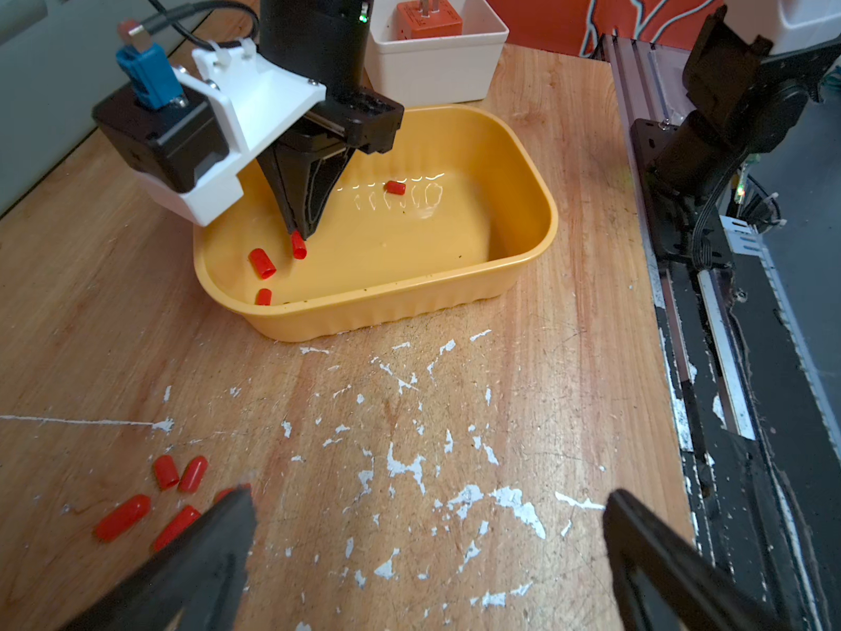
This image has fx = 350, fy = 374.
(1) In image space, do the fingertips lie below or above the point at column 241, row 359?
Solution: below
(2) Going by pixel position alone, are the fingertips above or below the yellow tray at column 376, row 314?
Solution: below
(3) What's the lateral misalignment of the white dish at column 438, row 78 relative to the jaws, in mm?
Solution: right: 17 millimetres
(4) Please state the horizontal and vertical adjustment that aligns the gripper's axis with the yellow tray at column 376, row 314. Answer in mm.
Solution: left: 33 millimetres, down: 30 millimetres
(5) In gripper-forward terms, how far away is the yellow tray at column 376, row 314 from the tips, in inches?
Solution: 6.3 inches
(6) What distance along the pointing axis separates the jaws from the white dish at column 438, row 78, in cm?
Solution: 39.1 centimetres
